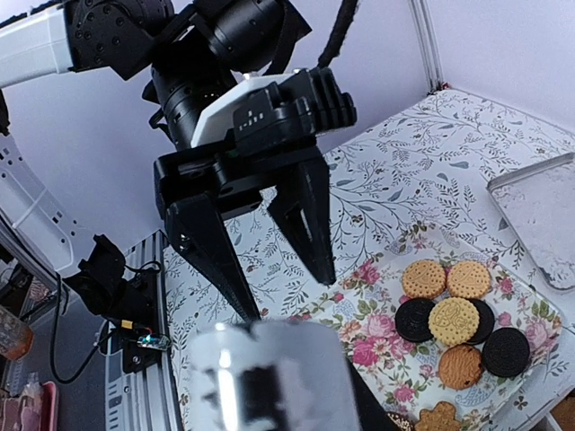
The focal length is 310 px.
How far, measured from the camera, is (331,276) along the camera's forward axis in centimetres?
20.2

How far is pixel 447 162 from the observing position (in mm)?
425

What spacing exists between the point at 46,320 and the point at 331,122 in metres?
0.788

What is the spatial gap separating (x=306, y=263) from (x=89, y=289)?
0.986 ft

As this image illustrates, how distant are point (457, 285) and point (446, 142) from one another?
287 millimetres

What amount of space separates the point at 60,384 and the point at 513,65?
1.006m

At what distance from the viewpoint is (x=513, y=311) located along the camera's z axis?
233 millimetres

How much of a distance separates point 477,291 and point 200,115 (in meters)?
0.287

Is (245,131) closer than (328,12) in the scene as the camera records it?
Yes

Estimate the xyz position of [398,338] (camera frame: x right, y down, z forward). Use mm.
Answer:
(107, 122, 269)

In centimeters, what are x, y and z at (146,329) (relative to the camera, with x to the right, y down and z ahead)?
(-19.4, 15.9, 36.8)

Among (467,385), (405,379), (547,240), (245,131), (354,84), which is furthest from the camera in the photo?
(354,84)

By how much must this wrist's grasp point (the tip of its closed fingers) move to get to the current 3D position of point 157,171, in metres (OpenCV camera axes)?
(-0.070, -0.075, 0.056)

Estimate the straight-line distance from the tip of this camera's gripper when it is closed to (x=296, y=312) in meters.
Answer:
0.262

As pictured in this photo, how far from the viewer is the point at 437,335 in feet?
0.773

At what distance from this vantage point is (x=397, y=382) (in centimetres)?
23.9

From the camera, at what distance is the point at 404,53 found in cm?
59.4

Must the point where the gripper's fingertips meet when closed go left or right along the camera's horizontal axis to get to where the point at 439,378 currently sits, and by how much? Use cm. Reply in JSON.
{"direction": "right", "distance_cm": 13.3}

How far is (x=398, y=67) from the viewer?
0.607 metres

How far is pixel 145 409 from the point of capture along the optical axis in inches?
12.11

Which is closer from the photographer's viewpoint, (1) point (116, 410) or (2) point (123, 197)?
(1) point (116, 410)

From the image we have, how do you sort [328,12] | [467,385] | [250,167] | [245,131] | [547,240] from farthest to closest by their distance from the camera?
[328,12] → [547,240] → [467,385] → [250,167] → [245,131]

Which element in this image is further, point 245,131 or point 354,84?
point 354,84

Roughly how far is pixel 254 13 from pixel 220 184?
111 millimetres

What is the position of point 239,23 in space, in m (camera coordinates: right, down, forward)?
(-0.031, -0.122, 0.168)

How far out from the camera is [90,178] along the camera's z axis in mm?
507

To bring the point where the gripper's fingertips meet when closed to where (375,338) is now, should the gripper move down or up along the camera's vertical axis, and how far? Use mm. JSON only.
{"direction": "down", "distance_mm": 71}
